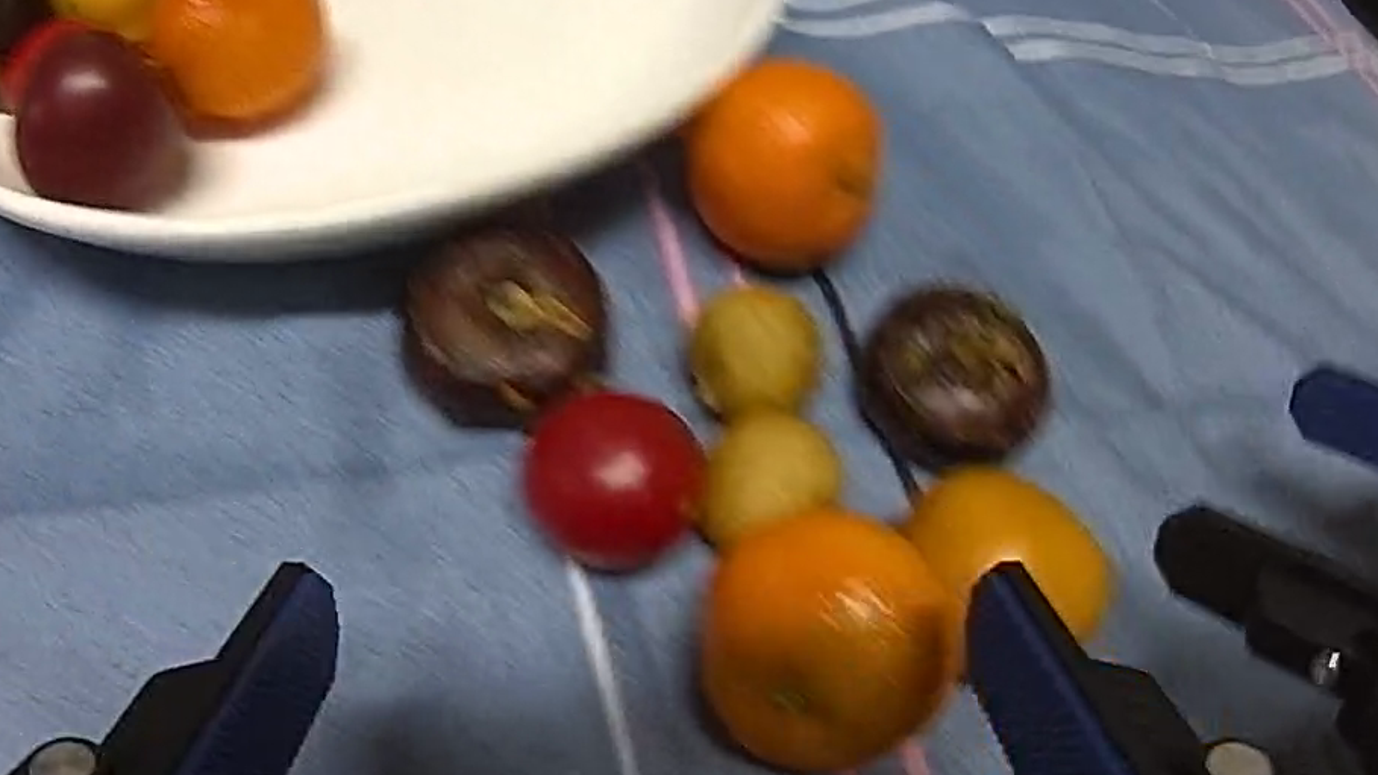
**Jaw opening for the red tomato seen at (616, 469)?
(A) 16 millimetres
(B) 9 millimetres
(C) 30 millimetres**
C

